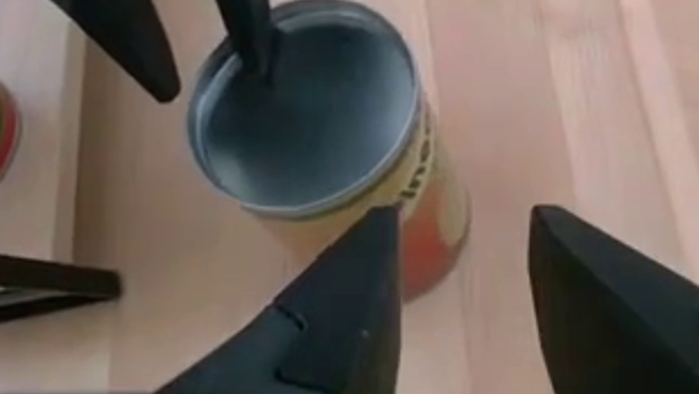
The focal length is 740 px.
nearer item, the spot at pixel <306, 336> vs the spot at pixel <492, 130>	the spot at pixel <306, 336>
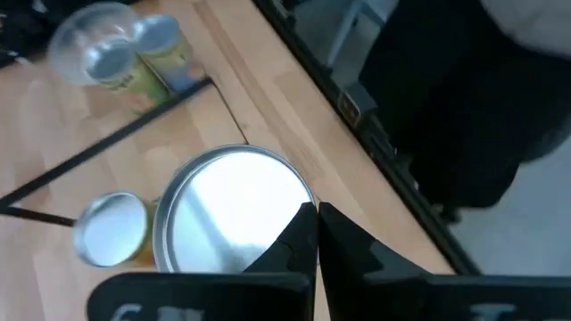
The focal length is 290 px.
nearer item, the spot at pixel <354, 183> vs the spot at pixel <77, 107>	the spot at pixel <354, 183>
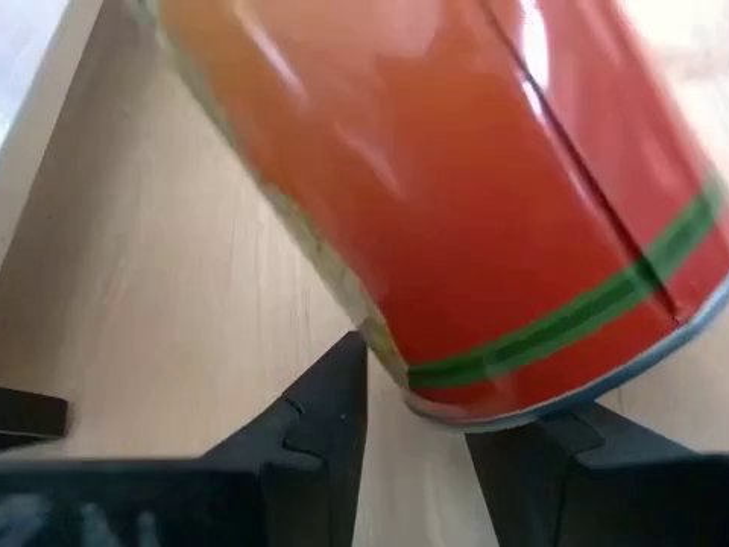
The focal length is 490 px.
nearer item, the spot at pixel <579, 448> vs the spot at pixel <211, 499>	the spot at pixel <211, 499>
